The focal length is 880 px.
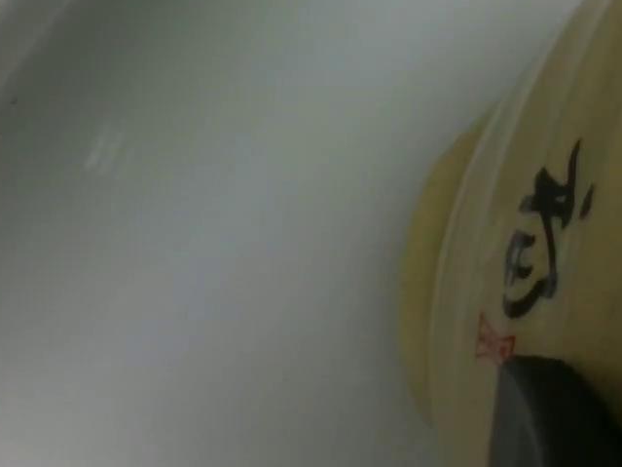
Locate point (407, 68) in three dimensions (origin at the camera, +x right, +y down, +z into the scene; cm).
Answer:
(3.1, -5.3, 28.6)

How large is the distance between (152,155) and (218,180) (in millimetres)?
21

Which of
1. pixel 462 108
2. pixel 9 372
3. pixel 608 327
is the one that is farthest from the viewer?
pixel 462 108

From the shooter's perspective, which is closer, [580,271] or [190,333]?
[580,271]

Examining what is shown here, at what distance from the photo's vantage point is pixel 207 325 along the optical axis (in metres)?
0.261

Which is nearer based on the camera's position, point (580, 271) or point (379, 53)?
point (580, 271)

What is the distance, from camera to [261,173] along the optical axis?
265 millimetres

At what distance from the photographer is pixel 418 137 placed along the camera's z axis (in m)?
0.285

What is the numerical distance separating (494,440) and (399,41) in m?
0.187

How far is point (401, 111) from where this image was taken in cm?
28.4

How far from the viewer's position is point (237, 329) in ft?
0.863

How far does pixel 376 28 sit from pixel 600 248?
0.554ft

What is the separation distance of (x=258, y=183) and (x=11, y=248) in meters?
0.074

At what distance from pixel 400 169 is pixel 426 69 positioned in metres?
0.035

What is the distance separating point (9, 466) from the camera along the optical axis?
0.788 feet

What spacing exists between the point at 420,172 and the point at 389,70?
0.034 metres

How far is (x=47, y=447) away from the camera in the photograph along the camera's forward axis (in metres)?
0.244

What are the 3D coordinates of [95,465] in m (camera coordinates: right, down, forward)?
(-0.061, 0.066, 0.251)

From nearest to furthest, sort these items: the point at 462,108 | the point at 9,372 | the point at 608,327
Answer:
1. the point at 608,327
2. the point at 9,372
3. the point at 462,108

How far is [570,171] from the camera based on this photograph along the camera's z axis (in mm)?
140

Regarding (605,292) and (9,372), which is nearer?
(605,292)

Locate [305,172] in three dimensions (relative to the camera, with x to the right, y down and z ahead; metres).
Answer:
(-0.002, -0.019, 0.270)

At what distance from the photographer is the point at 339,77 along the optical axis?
10.85 inches
